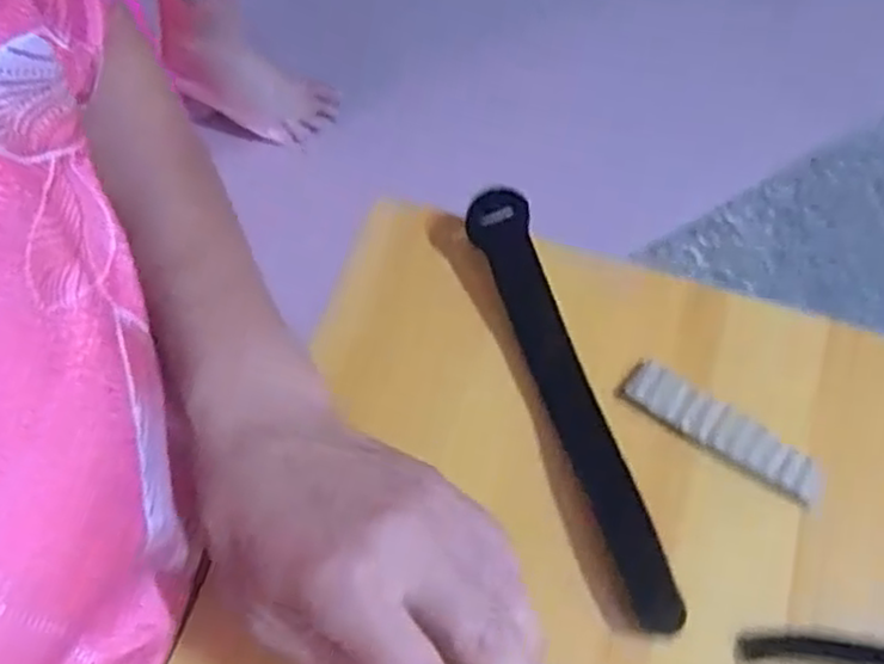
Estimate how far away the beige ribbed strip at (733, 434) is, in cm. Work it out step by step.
Edge pixels: (627, 375), (823, 491)
Real size ≈ 9.4 cm
Size in the image = √((823 − 627)² + (491 − 375)²) = 228 px
Focal length ≈ 850 px
Distance = focal length × real size ÷ size in the image = 850 × 9.4 ÷ 228 = 35.0 cm
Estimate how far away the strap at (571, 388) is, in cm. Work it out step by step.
Edge pixels: (487, 190), (660, 634)
Real size ≈ 19.8 cm
Size in the image = √((660 − 487)² + (634 − 190)²) = 477 px
Distance = focal length × real size ÷ size in the image = 850 × 19.8 ÷ 477 = 35.3 cm
